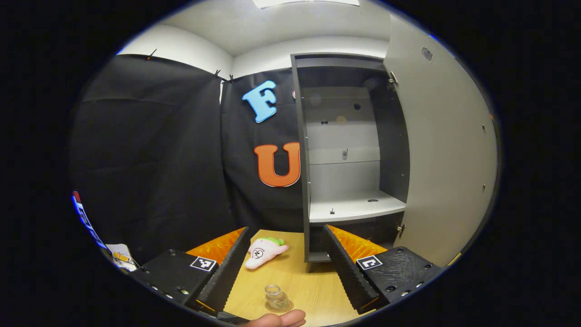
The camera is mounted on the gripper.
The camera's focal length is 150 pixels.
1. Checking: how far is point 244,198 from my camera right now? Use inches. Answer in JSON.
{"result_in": 37.1}
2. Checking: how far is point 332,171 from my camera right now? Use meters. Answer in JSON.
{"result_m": 0.666}
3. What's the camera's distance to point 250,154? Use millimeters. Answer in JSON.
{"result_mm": 929}
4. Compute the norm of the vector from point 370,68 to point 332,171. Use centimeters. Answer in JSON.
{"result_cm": 54.9}
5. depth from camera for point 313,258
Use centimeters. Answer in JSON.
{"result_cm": 42.2}
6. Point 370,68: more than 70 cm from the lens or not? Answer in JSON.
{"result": false}
